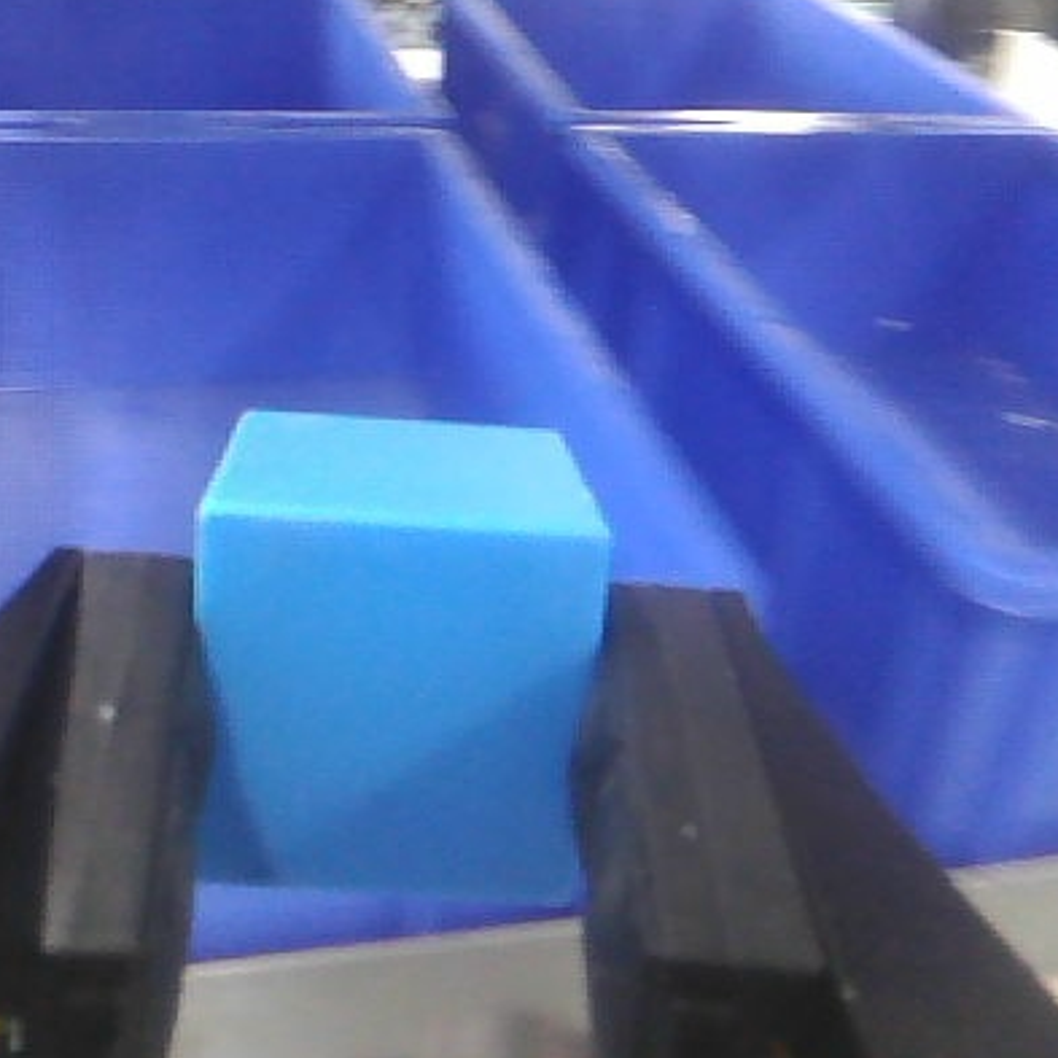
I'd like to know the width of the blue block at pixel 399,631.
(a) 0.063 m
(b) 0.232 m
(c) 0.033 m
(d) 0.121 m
c

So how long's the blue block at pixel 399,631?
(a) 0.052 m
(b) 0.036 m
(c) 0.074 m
a

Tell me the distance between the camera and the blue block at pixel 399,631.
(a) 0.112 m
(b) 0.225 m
a

